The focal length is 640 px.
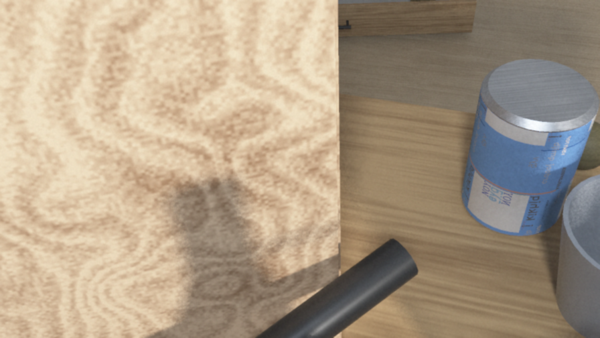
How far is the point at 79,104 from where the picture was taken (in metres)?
0.229

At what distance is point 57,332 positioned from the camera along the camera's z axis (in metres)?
0.316

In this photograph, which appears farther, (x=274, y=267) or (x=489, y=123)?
(x=489, y=123)

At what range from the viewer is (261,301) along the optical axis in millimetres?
340

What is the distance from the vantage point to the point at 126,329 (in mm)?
328

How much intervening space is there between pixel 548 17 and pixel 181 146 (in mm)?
1850

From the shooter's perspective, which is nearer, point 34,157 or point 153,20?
point 153,20

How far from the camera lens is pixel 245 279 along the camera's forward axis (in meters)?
0.323

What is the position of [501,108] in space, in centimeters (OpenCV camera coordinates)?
(12.7, -3.8, 40.5)

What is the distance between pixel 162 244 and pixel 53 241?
0.046m

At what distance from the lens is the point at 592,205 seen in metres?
0.411

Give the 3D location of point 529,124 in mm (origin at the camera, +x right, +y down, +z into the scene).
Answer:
(142, -28, 395)

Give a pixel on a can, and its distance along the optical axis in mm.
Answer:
(526, 145), 404 mm

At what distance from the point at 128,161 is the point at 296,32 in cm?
8.4

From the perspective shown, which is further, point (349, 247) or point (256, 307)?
point (349, 247)

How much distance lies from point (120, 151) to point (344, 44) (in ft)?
5.361

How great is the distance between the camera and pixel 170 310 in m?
0.326

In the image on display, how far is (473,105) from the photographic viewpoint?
5.295ft
